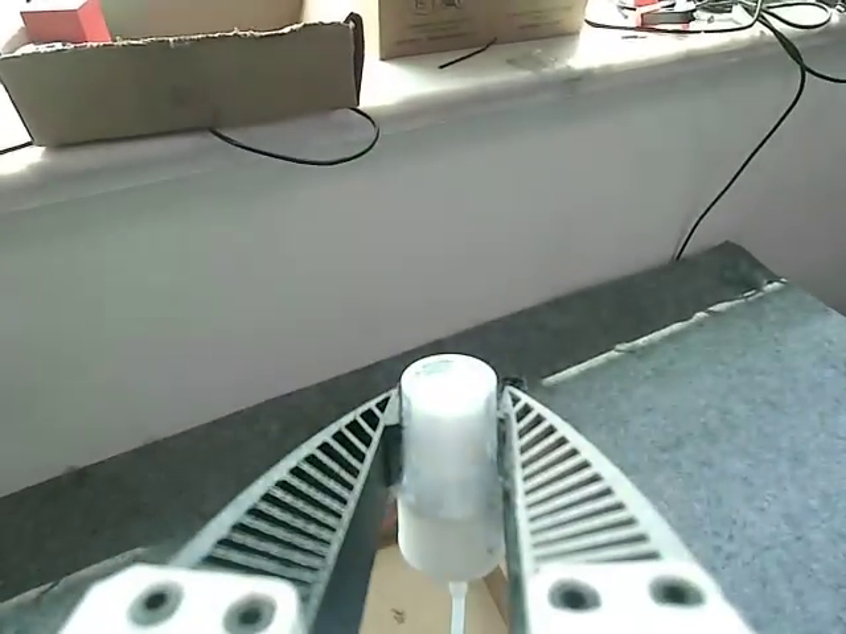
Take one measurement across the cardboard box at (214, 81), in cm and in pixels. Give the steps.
Actual span ≈ 17.8 cm
Opposite edges: (11, 98), (360, 70)
Apparent span = √((360 - 11)² + (98 - 70)²) = 350 px
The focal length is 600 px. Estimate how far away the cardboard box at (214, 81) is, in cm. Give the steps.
Depth = focal length × actual span / apparent span = 600 × 17.8 / 350 = 30.5 cm
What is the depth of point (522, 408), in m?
0.126
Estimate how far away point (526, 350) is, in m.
0.597
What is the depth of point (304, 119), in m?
0.354
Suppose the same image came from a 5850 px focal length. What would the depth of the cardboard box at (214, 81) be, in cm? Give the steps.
Depth = focal length × actual span / apparent span = 5850 × 17.8 / 350 = 297.5 cm
